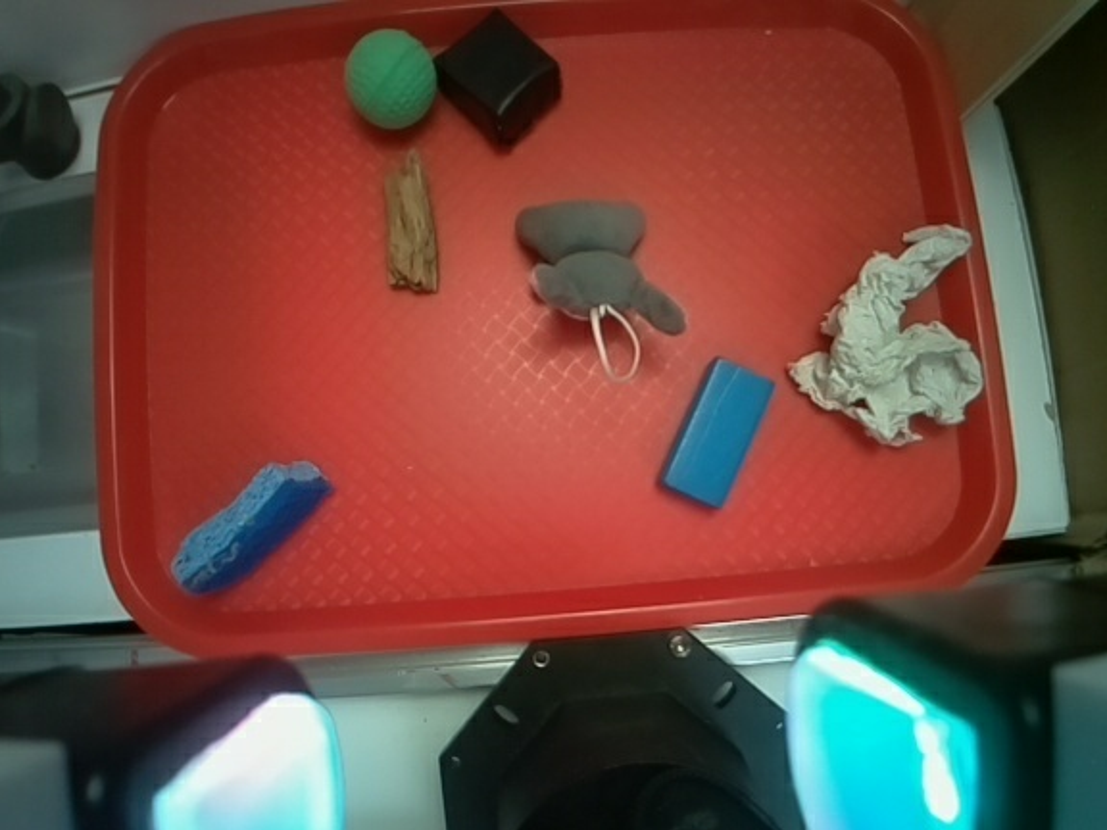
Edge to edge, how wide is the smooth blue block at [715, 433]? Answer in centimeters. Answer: 3
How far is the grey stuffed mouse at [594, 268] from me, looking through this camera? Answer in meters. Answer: 0.25
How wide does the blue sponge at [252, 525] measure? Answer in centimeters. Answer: 3
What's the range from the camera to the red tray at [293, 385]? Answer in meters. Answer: 0.28
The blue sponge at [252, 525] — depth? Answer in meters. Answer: 0.27
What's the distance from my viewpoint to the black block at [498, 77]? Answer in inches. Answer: 11
